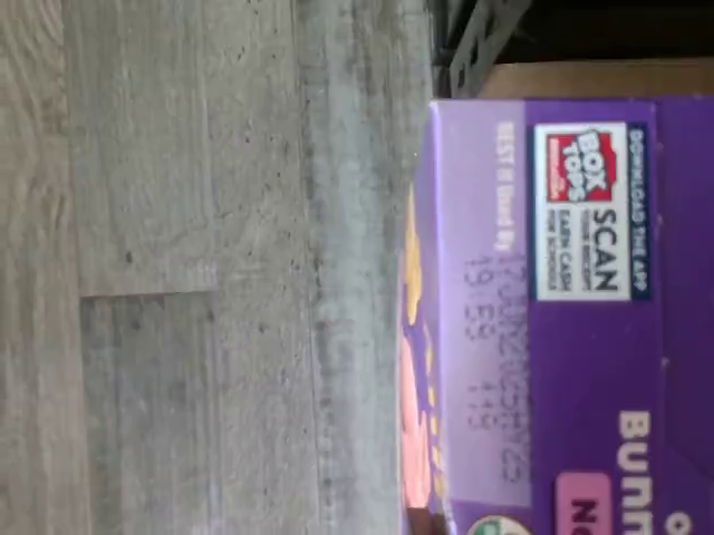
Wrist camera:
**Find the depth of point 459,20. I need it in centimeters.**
~35.1 cm

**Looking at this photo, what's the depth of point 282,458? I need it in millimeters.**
~424 mm

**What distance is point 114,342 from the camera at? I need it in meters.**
~0.421 m

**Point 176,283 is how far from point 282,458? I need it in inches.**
~5.0 in

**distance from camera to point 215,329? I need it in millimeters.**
~422 mm

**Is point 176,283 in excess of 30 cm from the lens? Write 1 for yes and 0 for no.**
1

